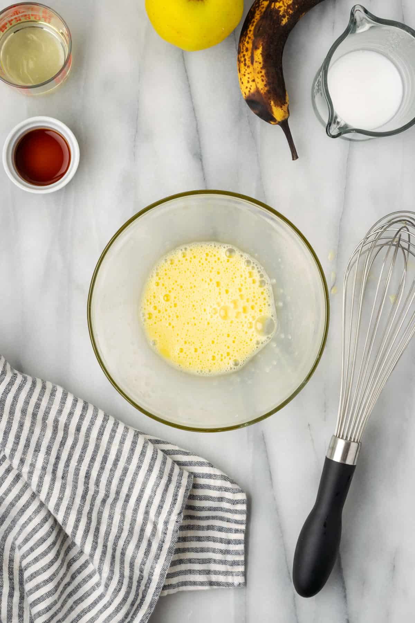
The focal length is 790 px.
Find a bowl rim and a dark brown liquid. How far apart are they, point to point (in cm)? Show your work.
Bowl rim: pixel (141, 214), depth ≈ 55.9 cm
Dark brown liquid: pixel (42, 157), depth ≈ 59.2 cm
Gap in the image plane ≈ 9.0 cm
Depth gap = 59.2 - 55.9 = 3.3 cm
Straight-line distance = sqrt(gap in the image plane^2 + depth gap^2) = sqrt(9.0^2 + 3.3^2) = 9.6 cm
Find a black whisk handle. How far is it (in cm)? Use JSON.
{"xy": [322, 529], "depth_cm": 56.4}
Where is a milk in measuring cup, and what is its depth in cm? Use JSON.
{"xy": [365, 89], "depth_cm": 59.1}
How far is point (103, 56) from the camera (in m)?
0.606
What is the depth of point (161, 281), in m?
0.595
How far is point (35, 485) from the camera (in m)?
0.579
